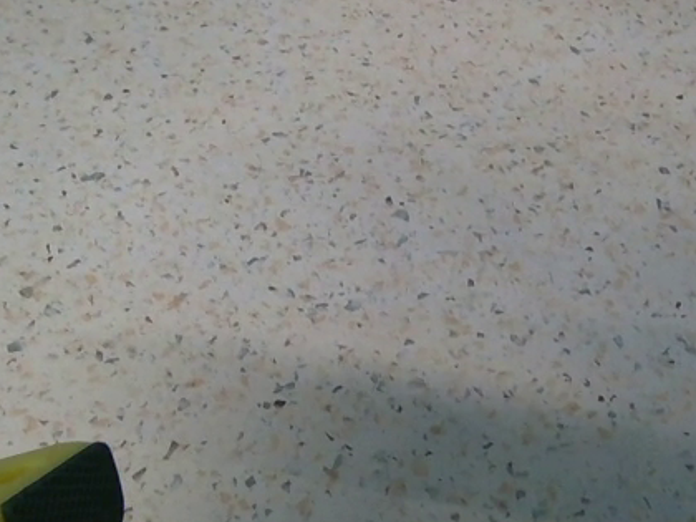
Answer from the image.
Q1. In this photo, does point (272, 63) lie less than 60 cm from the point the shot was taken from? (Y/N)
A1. Y.

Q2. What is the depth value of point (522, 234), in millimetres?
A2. 197 mm.

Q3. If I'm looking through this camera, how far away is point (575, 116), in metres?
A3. 0.22 m.

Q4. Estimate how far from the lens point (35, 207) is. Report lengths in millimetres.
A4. 214 mm.

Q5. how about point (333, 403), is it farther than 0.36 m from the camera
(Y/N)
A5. N.

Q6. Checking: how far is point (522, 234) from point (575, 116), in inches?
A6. 2 in.

